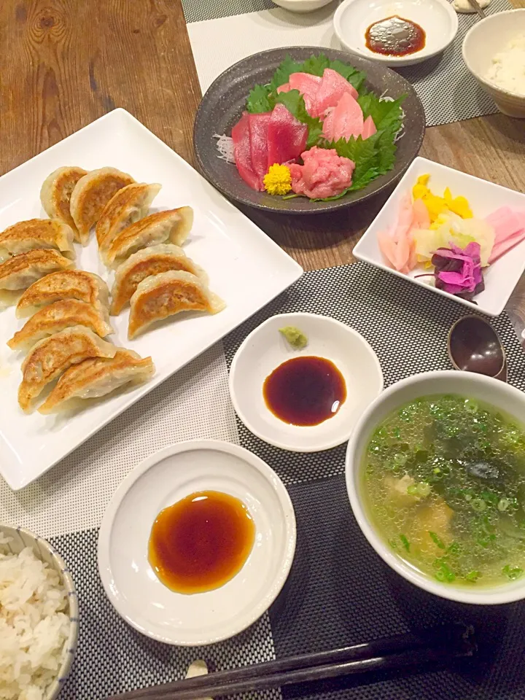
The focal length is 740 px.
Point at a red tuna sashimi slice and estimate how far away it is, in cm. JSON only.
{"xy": [244, 153], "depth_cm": 59.8}
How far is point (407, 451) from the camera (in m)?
0.405
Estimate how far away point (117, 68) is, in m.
0.740
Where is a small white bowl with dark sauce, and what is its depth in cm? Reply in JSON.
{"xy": [304, 382], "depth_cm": 50.7}
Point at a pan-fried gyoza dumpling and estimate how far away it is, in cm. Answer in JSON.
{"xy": [97, 380], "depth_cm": 49.0}
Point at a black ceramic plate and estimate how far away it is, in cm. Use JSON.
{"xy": [235, 103], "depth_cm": 64.0}
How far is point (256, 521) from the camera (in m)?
0.448
